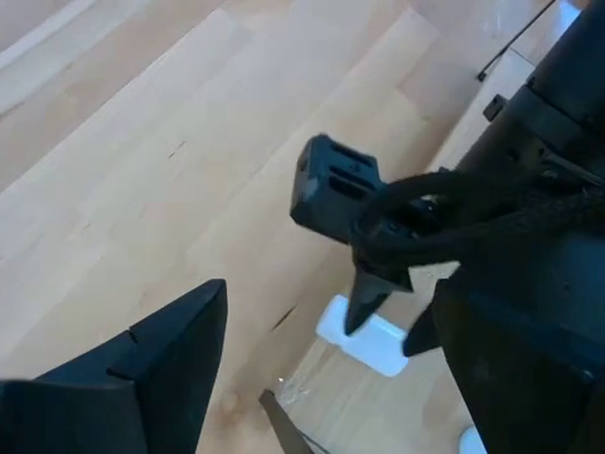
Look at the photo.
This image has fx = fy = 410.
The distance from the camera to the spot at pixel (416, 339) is 24.7 centimeters.
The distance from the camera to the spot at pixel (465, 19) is 47.0 centimeters.
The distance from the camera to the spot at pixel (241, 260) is 34.4 centimeters.
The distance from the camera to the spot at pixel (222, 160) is 36.3 centimeters.
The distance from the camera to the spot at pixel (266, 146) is 37.6 centimeters.
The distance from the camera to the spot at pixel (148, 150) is 35.0 centimeters.
